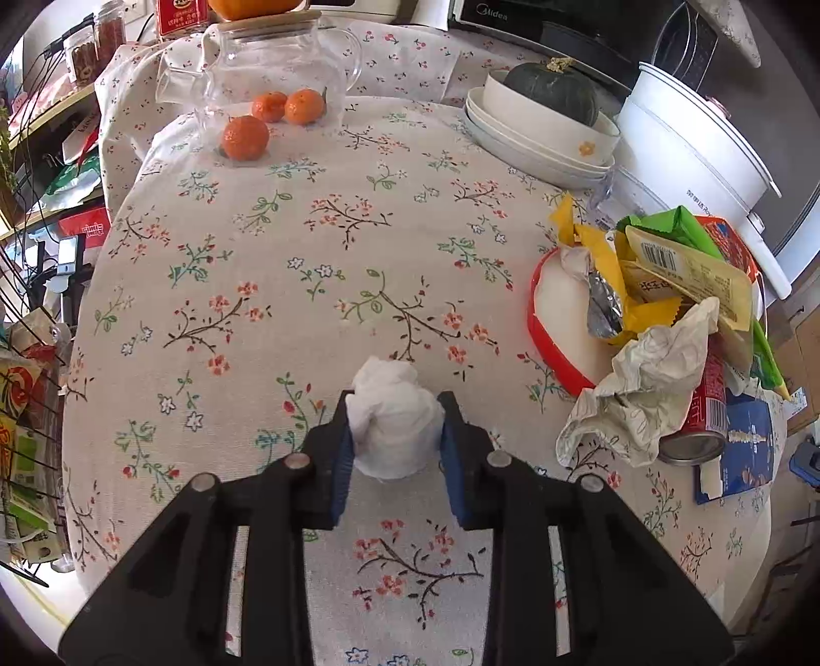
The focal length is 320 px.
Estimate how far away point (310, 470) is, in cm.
7.5
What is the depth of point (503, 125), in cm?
22.6
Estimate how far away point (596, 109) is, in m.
0.209
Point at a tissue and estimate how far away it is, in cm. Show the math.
Position in the image: (394, 417)
Edge pixels: (348, 423), (442, 408)
Size in the image = sqrt((442 - 348)**2 + (423 - 408)**2) = 95 px
True size ~ 3.3 cm
Distance from the camera = focal length * true size / size in the image = 320 * 3.3 / 95 = 11.1 cm
